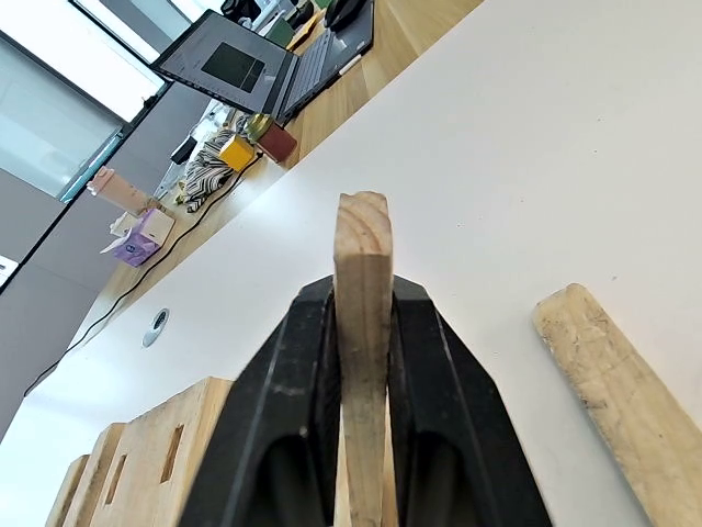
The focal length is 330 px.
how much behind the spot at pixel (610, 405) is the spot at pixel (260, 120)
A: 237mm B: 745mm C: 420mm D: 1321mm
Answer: C
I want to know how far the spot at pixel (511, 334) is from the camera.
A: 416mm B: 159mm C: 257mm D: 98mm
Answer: B
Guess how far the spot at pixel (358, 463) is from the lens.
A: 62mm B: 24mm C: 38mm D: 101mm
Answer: D
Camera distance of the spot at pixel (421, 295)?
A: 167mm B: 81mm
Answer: B
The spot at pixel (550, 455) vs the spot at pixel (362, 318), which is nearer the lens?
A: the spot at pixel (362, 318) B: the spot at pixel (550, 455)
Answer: A
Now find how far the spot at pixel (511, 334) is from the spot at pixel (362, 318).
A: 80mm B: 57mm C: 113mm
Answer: C
